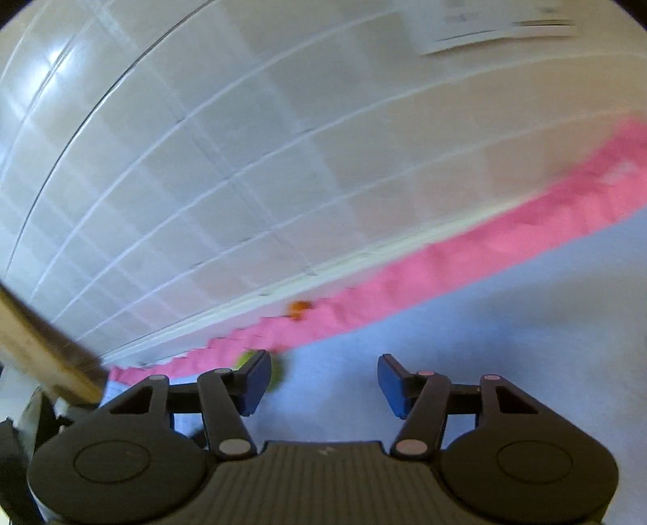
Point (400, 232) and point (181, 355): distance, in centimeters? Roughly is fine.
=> 39 cm
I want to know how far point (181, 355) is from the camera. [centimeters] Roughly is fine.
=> 45 cm
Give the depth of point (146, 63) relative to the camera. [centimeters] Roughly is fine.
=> 15 cm
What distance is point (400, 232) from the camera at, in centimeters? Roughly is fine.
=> 30 cm
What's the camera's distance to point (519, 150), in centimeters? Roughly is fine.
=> 23 cm
